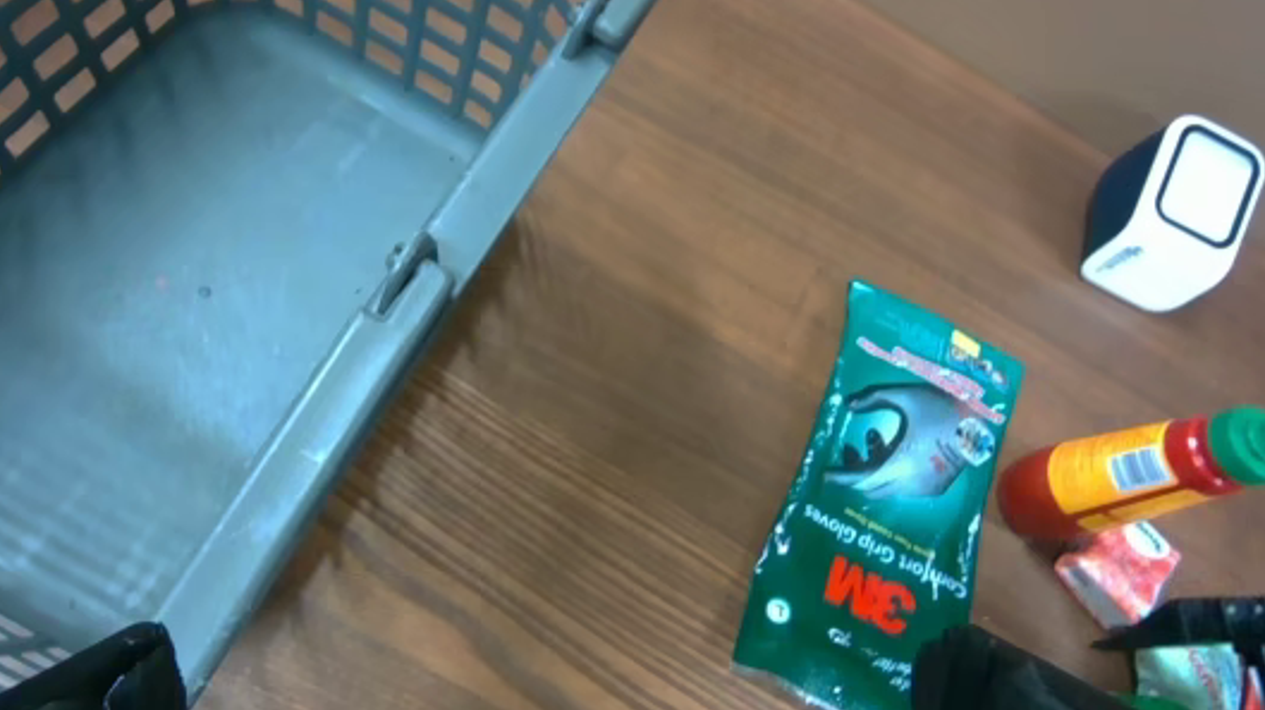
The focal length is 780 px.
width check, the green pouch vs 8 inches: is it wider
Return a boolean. False
